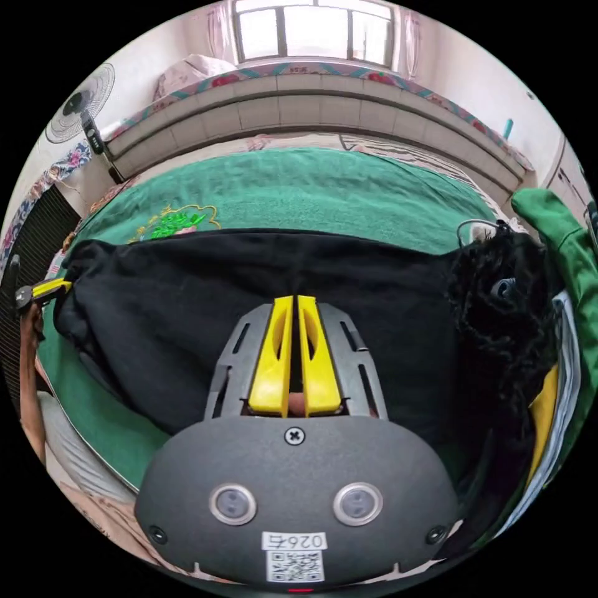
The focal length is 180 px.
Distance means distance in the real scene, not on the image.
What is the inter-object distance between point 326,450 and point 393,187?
0.52 metres

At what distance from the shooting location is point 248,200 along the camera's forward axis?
34.2 centimetres

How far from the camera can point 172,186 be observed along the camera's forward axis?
1.338 feet

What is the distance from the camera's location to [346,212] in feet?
1.03

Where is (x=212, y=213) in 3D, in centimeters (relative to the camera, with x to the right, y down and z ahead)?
(-19.8, -20.3, 33.4)

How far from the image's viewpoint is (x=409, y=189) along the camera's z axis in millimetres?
354

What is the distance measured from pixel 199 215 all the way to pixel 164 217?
134 mm

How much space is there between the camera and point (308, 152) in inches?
16.16

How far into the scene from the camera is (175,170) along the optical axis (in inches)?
17.59

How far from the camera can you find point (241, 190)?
368mm

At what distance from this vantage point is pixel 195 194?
1.243ft

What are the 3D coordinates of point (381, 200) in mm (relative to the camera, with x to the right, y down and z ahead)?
(179, -234, 333)

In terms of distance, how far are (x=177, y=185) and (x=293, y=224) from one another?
459mm

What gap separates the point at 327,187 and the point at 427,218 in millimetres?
241

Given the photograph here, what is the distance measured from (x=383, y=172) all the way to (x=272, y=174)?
0.981 feet

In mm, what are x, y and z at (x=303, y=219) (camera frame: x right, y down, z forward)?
(4, -159, 306)

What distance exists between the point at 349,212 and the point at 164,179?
2.230ft

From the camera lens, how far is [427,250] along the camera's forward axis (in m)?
0.28
